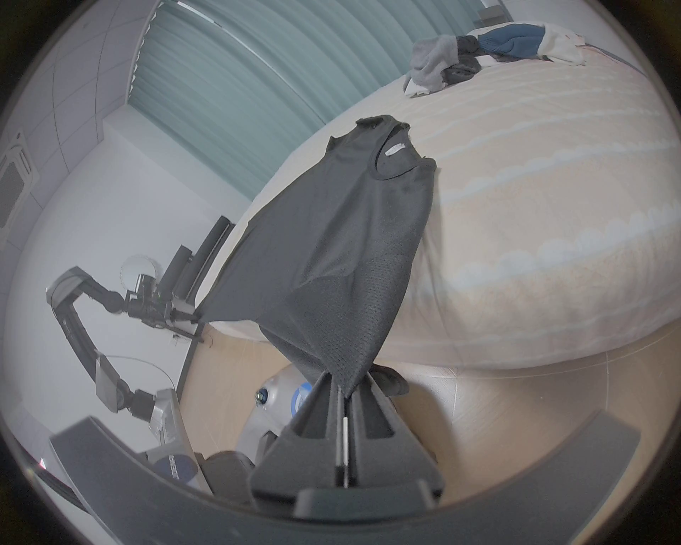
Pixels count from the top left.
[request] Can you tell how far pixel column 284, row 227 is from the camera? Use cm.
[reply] 33.8 centimeters, roughly.
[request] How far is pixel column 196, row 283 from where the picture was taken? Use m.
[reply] About 1.824 meters from the camera.
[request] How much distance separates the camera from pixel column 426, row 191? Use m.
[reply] Around 0.142 meters.
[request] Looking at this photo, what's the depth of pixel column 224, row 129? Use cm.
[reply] Roughly 149.2 centimeters.
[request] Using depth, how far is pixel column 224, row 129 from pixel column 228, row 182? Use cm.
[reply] 81.1 centimeters
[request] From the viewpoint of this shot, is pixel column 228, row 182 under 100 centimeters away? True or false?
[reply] False
